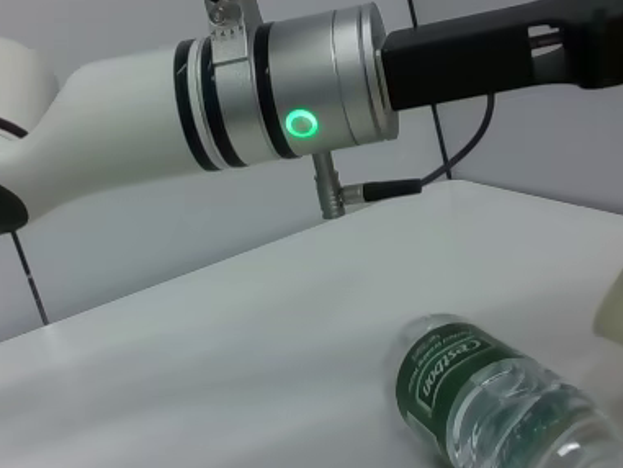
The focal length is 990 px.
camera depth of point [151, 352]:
71 centimeters.
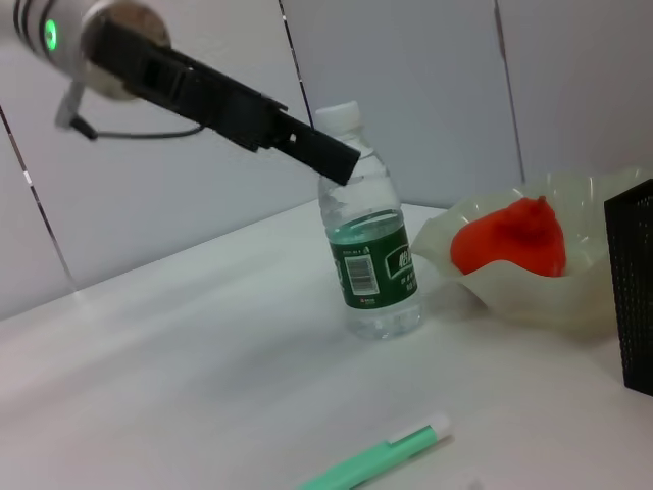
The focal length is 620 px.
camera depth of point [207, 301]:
65 centimeters.
